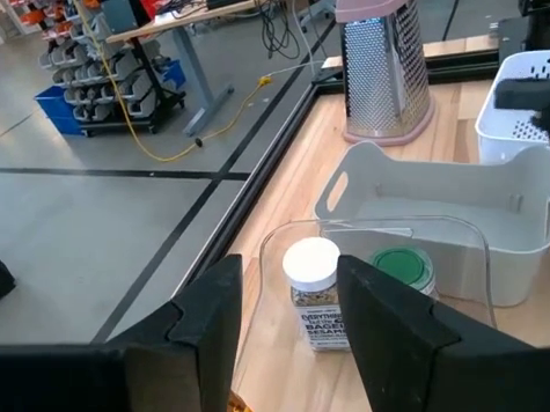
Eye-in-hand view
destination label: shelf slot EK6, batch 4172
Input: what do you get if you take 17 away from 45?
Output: 45 minus 17 is 28.
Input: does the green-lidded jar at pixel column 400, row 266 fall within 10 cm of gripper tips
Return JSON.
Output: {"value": false}
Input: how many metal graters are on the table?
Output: there is one metal grater.
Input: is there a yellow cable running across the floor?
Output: yes, there is
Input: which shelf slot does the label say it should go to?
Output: shelf slot EK6
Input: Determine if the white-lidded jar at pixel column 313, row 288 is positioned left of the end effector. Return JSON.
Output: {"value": false}
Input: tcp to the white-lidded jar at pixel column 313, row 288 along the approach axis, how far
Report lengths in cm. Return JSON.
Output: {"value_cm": 14.5}
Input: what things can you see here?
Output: two jars, a clear bin, a grey tub, a grater, a white basket, a yellow cable, gripper fingers
